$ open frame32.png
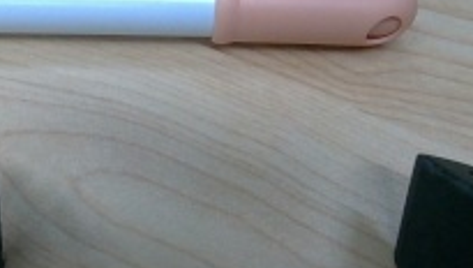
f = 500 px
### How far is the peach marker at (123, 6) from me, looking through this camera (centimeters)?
11.5 cm.

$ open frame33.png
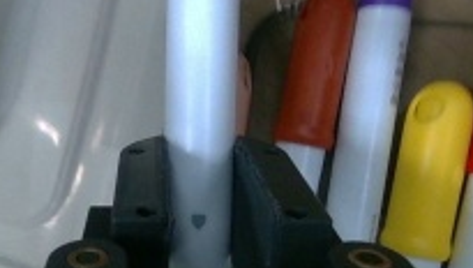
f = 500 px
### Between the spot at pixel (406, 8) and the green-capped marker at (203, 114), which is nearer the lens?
The green-capped marker at (203, 114).

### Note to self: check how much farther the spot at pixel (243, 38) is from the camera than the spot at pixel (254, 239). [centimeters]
8.7 cm.

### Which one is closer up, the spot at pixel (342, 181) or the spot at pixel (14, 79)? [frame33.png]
The spot at pixel (342, 181).

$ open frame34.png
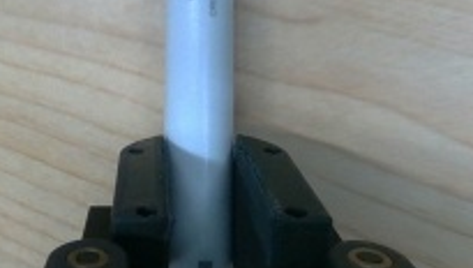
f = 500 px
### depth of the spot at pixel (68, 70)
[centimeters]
12.7 cm.

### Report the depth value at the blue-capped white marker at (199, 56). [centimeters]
9.6 cm.

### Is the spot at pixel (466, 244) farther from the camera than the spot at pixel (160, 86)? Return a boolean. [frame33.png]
False

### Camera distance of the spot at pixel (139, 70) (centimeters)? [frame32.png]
12.2 cm.

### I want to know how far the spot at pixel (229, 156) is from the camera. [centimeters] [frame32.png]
11.4 cm.

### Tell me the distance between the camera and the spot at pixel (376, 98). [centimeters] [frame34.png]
12.4 cm.

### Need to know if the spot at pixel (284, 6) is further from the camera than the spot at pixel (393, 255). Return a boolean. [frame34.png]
True

